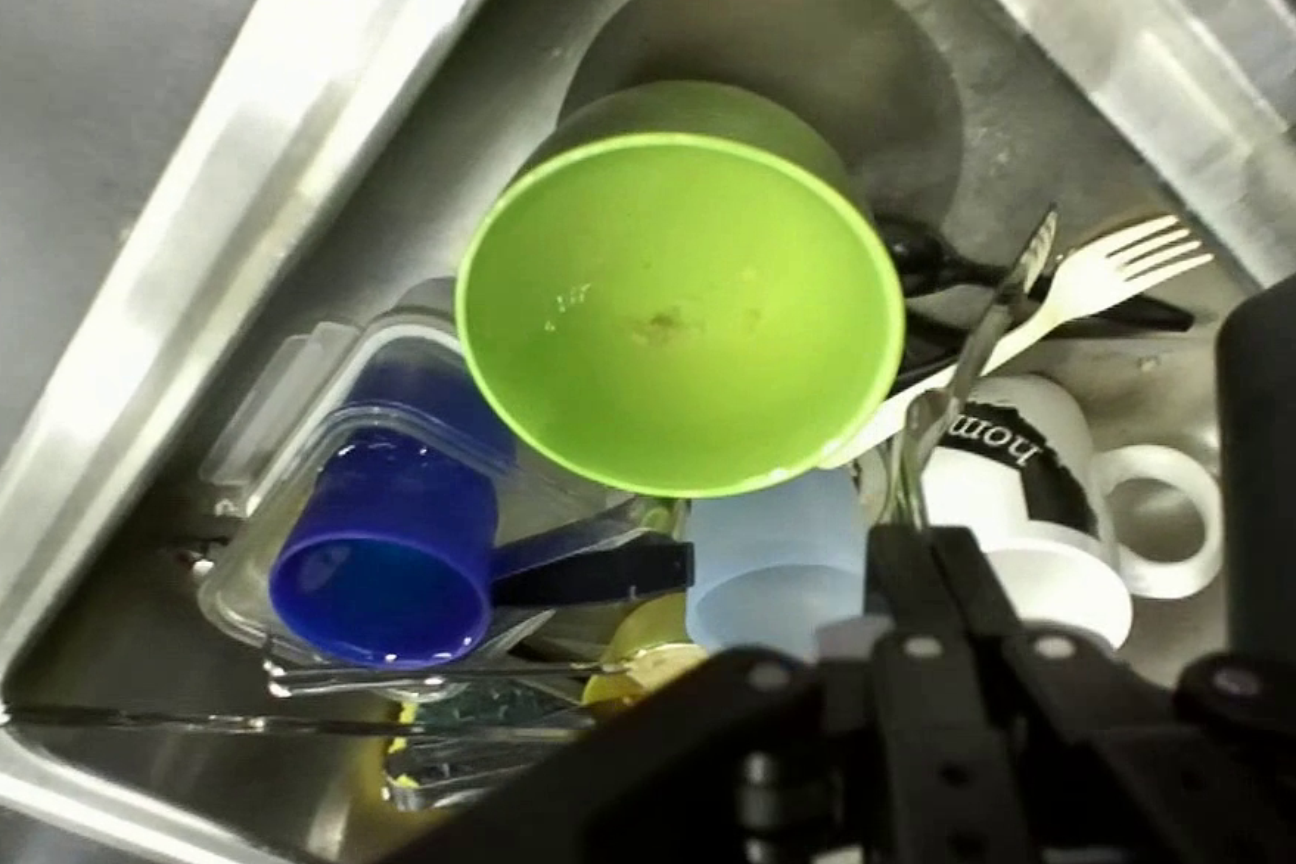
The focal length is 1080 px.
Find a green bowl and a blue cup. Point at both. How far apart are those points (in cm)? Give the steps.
Green bowl: at (677, 280), depth ≈ 38.5 cm
Blue cup: at (382, 565), depth ≈ 43.1 cm
Gap in the image plane ≈ 15.9 cm
Depth gap = 43.1 − 38.5 = 4.6 cm
Distance = √(gap in the image plane² + depth gap²) = √(15.9² + 4.6²) = 16.6 cm
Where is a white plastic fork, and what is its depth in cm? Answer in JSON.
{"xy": [1149, 251], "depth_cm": 40.6}
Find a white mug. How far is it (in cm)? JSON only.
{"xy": [1018, 476], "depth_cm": 40.8}
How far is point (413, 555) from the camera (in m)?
0.432
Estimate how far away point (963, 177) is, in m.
0.401
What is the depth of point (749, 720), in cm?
11.0
